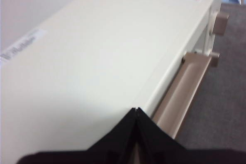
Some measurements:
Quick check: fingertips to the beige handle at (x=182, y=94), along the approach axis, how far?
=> 4.8cm
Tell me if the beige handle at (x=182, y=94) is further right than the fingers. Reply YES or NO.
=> YES
